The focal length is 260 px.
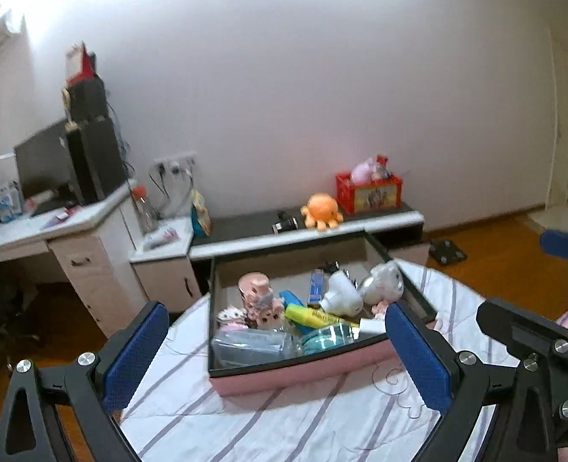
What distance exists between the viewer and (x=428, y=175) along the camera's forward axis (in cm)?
155.0

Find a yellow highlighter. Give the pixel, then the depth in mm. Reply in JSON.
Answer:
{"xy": [315, 316], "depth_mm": 337}

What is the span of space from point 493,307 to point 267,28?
142.8 centimetres

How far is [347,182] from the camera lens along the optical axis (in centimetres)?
134.7

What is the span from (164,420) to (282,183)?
130.8 centimetres

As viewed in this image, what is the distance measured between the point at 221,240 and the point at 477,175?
192.1 cm

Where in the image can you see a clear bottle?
[251, 347]

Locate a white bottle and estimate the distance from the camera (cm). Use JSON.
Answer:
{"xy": [340, 298], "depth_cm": 34.2}

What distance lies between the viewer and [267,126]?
1281 mm

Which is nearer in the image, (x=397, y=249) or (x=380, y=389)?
(x=380, y=389)

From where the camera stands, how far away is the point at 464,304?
0.34 m

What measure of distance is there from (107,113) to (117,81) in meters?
0.20

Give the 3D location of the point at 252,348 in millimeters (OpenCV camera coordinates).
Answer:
(-34, 130, 268)

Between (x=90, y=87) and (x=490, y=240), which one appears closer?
(x=90, y=87)

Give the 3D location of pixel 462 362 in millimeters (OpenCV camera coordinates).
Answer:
(59, 43, 63)

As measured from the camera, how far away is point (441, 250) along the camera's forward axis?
62.75 inches

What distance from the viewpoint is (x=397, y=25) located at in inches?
42.37

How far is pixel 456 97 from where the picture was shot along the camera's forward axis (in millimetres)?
1317

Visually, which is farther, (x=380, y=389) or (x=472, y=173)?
(x=472, y=173)

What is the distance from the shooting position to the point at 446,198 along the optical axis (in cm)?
166.0
